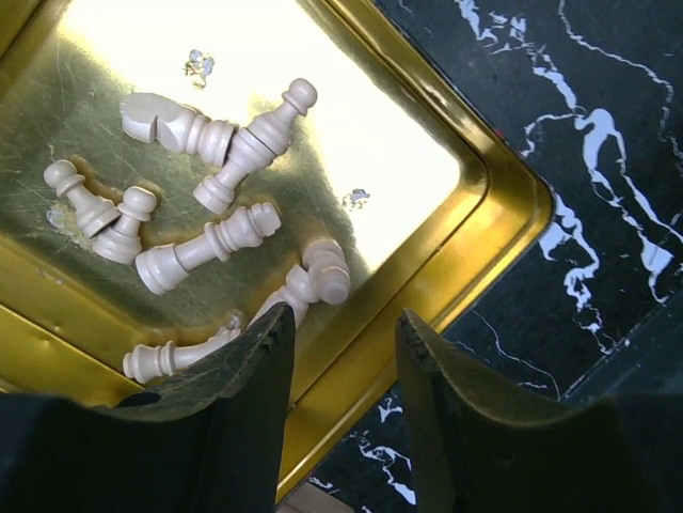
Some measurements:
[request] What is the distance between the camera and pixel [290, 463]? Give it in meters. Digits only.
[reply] 0.172
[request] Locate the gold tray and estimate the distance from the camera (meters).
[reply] [504, 214], 0.175 m
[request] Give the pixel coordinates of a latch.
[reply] not found
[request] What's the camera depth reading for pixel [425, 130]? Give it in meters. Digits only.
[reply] 0.186
